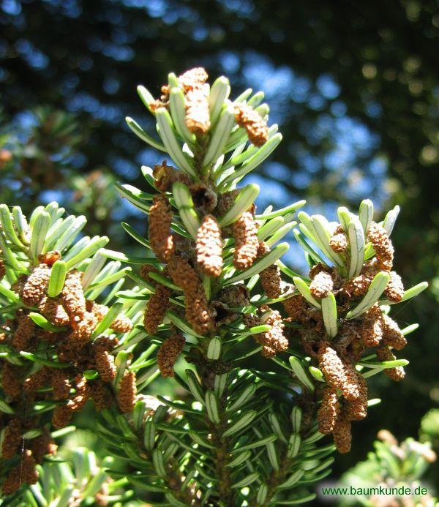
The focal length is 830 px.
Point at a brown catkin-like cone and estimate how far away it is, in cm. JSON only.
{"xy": [161, 228], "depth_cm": 17.6}
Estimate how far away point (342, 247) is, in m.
0.192
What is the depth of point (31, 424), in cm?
21.8
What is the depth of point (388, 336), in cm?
19.9
